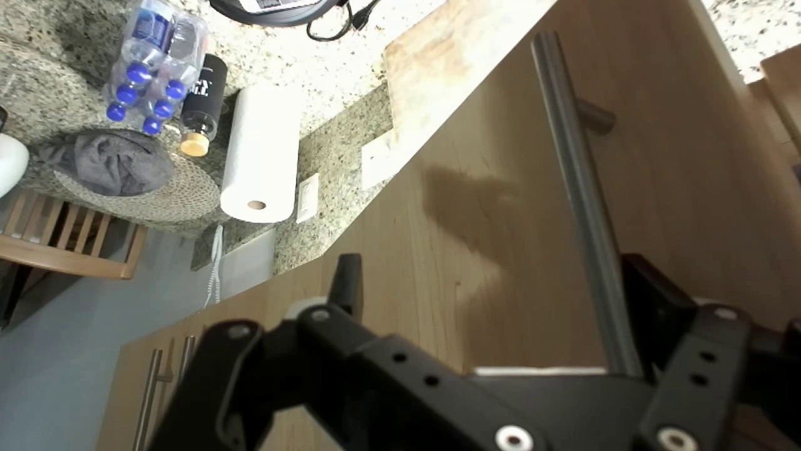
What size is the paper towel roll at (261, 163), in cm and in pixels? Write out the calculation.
Real span ≈ 32.4 cm
Endpoints: (254, 221), (271, 85)
Apparent span = √((271 - 254)² + (221 - 85)²) = 137 px
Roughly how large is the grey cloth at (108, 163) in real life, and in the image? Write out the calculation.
Real span ≈ 28.6 cm
Endpoints: (47, 163), (172, 163)
Apparent span = 172 - 47 = 125 px
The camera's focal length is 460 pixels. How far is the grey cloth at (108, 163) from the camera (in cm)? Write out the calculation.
Distance = focal length × real span / apparent span = 460 × 28.6 / 125 = 105.2 cm
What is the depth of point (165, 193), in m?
1.234
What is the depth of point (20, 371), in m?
2.517
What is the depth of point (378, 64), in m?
1.042
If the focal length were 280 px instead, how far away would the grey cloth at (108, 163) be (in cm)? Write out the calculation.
Distance = focal length × real span / apparent span = 280 × 28.6 / 125 = 64.1 cm
